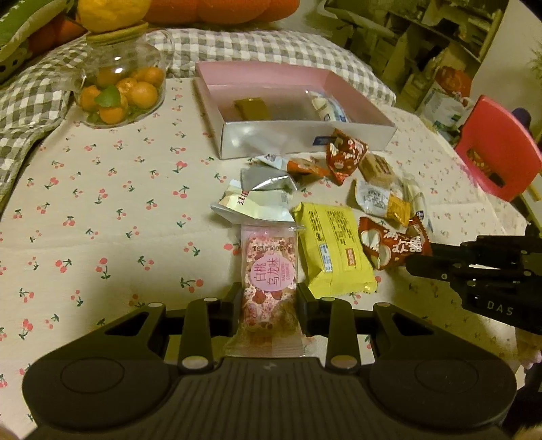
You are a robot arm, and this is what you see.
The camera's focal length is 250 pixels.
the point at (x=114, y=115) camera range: 9.8 inches
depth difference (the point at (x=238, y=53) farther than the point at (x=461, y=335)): 6.9 inches
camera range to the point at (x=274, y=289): 5.7 inches
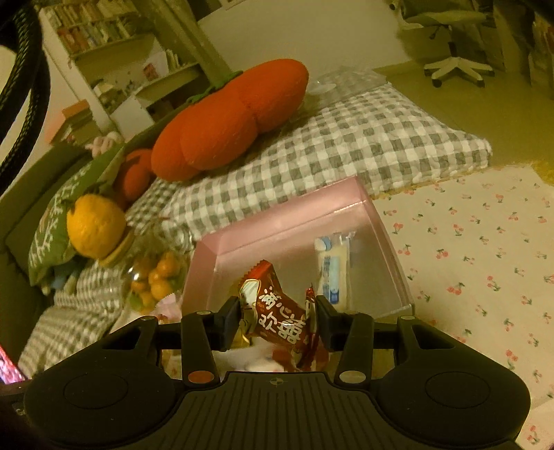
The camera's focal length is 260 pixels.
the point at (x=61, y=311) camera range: 20.8 inches
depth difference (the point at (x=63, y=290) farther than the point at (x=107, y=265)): 9.8 inches
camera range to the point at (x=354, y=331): 3.2 inches
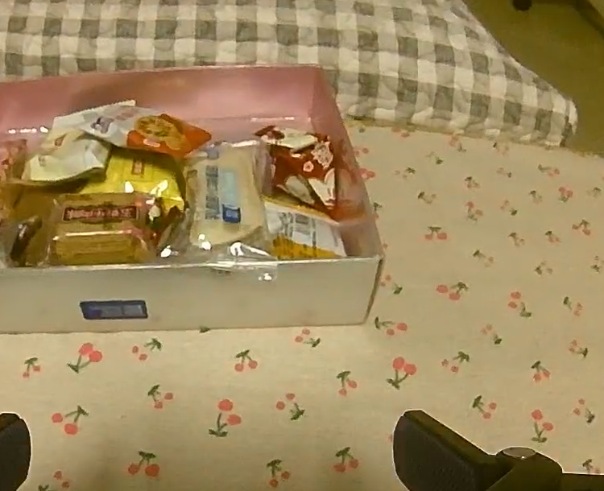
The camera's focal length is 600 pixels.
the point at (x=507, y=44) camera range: 58.7 inches
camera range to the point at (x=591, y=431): 10.5 inches
